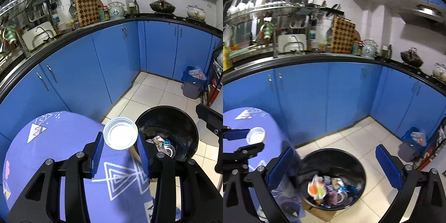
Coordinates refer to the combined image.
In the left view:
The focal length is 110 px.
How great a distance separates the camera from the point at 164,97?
1048 millimetres

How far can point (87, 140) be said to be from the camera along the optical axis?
0.832 feet

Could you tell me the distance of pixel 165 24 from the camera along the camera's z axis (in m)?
0.688

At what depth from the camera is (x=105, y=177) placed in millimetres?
189

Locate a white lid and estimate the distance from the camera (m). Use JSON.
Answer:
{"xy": [120, 135], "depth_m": 0.125}

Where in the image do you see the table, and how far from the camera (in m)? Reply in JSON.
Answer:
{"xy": [35, 154], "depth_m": 0.252}

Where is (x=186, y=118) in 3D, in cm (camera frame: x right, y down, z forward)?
(26.0, 2.7, 30.4)

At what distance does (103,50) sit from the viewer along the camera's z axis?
2.194ft

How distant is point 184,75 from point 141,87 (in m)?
0.531

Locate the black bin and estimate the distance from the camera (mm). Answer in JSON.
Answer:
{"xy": [195, 137], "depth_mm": 253}

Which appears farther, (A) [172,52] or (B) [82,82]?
(A) [172,52]

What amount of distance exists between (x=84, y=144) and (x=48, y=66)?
41.5 cm

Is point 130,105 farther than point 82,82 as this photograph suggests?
Yes

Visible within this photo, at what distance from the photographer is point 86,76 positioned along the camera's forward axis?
0.649 meters

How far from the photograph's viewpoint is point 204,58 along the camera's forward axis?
0.681 meters

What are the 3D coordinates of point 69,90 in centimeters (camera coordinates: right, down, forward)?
(-25.0, -12.3, 58.1)

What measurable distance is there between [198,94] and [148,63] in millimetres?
736

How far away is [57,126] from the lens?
30.2 centimetres

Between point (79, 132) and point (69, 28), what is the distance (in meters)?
1.046

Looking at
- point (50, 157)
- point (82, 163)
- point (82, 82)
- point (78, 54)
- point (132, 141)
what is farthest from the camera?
point (82, 82)
